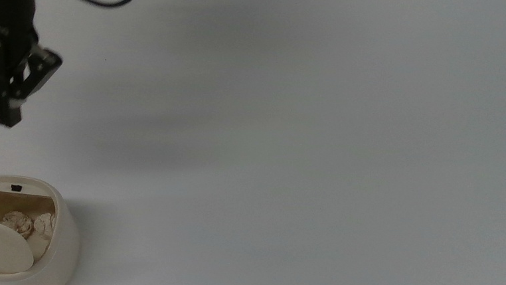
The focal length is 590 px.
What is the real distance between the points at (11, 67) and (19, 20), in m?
0.056
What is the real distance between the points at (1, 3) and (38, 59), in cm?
6.4
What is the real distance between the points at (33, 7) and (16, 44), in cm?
3.9
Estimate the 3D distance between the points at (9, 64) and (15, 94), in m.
0.032
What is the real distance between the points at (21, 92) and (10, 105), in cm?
3.1
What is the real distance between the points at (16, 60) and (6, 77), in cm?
2.5
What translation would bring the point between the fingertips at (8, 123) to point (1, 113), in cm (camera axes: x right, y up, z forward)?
0.0, 0.9, -1.8
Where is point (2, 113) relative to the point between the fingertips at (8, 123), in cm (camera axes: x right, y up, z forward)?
0.2, 0.9, -2.1
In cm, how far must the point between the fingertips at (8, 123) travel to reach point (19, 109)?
2.6
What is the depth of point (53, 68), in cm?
58.5
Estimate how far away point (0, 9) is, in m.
0.536
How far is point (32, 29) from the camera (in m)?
0.571
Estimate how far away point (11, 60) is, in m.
0.581
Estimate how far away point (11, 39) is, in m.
0.567
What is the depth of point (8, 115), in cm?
62.9
